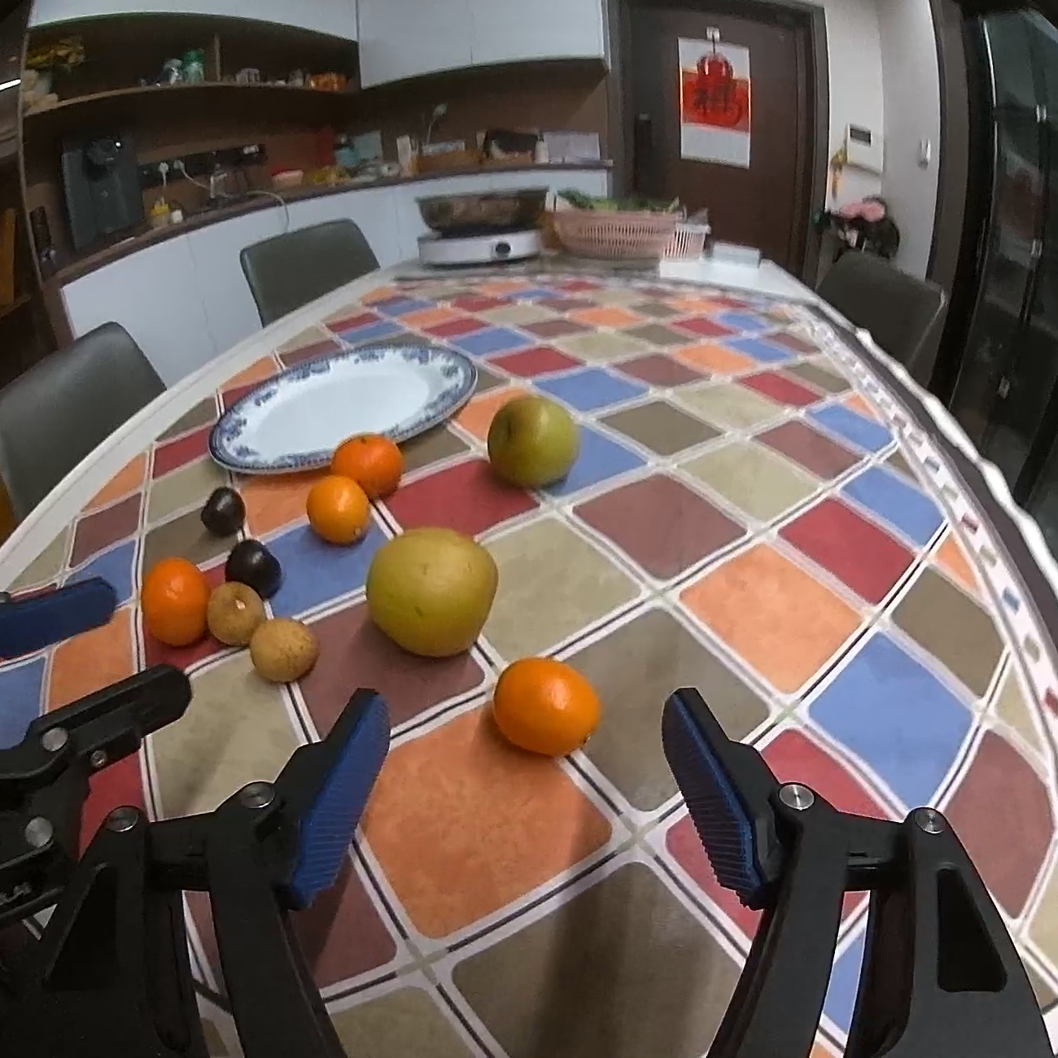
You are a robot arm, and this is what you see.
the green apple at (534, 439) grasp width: 0.05 meters
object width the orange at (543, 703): 0.03 meters
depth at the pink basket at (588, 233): 0.70 meters
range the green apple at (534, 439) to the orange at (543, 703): 0.14 meters
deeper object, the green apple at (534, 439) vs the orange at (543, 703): the green apple
